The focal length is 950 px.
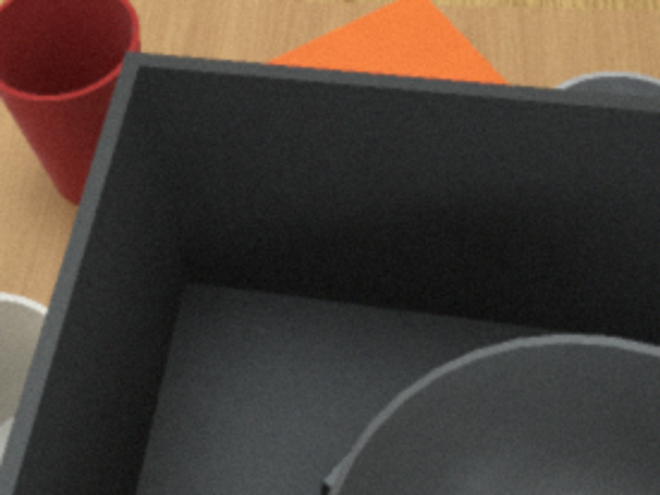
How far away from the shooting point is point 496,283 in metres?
0.460

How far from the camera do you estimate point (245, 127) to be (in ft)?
1.254

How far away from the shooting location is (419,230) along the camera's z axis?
0.430 meters

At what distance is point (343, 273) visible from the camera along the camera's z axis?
471 millimetres

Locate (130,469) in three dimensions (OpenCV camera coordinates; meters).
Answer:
(-0.091, 0.102, 0.420)

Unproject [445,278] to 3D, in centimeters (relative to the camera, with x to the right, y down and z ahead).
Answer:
(5.4, 1.6, 46.2)

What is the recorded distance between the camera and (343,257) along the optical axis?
1.500 feet

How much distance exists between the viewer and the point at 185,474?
444 mm

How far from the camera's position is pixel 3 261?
1.663 ft

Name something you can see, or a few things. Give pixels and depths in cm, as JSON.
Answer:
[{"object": "cup", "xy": [58, 58], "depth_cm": 50.3}]

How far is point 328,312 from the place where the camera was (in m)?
0.493
